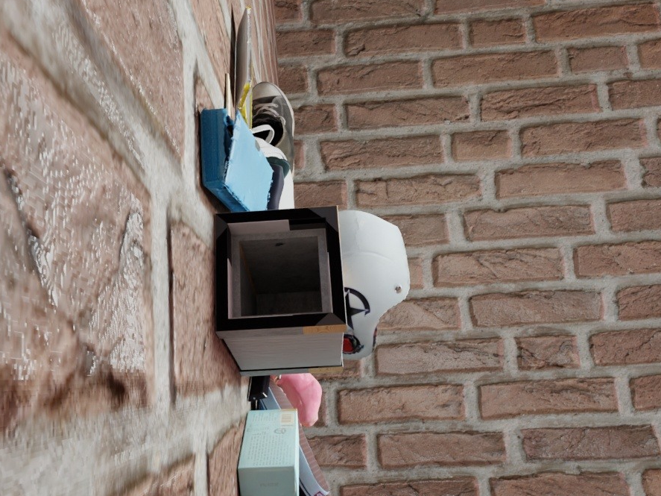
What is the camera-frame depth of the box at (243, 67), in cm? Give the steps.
Edge pixels: (248, 7), (248, 126)
True size across the view: about 20.3 cm
Size in the image = 126 - 7 = 119 px
Focal length: about 680 px
Distance = focal length * true size / size in the image = 680 * 20.3 / 119 = 116.0 cm
